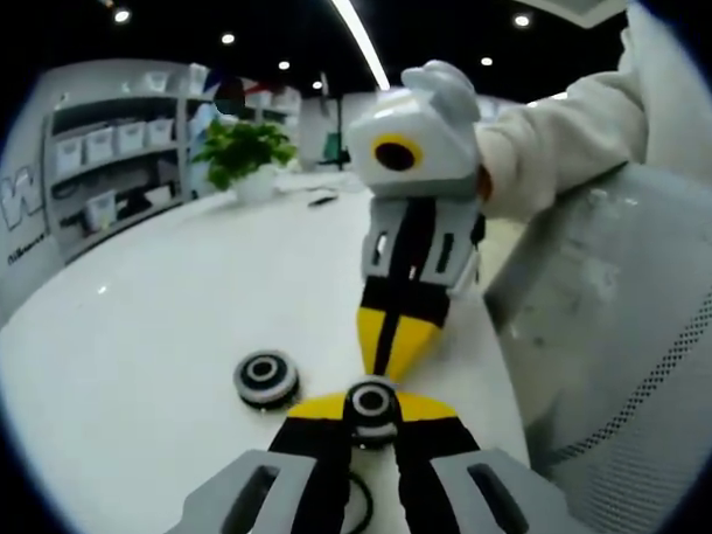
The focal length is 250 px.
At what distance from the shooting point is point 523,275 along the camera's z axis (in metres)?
0.217

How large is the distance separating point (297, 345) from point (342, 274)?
125 millimetres

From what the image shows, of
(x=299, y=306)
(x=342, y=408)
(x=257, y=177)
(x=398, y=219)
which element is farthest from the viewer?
(x=257, y=177)

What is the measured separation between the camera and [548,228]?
19.8 centimetres

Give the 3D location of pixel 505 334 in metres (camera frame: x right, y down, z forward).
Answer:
(0.150, 0.067, 0.209)

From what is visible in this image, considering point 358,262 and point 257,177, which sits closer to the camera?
point 358,262

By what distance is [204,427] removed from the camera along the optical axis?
0.111 metres

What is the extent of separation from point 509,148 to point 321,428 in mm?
242

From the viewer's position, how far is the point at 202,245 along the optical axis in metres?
0.416

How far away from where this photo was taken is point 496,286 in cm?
24.7

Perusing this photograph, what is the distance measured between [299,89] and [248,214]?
523.2 centimetres

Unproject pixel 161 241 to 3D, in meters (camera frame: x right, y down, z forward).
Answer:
(-0.490, -0.070, 0.483)

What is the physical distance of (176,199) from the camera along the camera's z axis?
190.5cm

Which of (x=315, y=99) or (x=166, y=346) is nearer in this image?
(x=166, y=346)

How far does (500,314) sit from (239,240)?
435 millimetres

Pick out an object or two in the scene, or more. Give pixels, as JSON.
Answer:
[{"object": "loose black ring", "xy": [369, 505]}]

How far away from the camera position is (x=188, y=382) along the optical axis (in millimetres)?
141

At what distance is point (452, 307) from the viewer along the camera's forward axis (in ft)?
0.739
